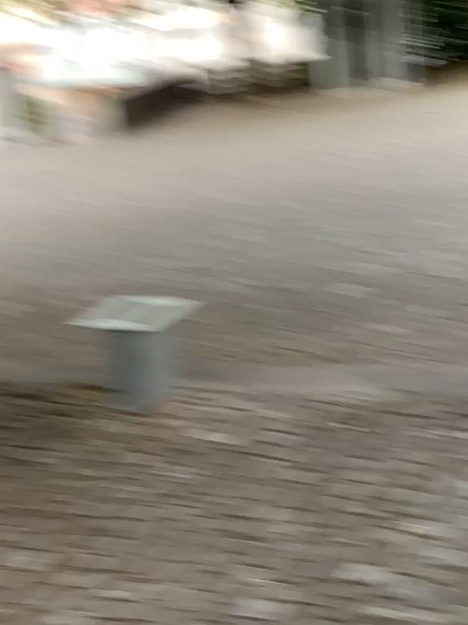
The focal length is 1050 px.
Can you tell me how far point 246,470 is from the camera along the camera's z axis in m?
3.60

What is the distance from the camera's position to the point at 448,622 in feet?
8.26

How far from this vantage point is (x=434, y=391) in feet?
13.3

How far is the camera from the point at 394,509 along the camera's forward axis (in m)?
3.15

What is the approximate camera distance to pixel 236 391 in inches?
173

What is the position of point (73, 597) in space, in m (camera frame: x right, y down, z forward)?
(-0.44, 0.79, 2.91)

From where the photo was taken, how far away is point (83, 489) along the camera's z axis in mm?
3623

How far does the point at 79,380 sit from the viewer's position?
4659 millimetres

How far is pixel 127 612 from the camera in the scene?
9.14ft

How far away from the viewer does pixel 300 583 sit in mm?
2801
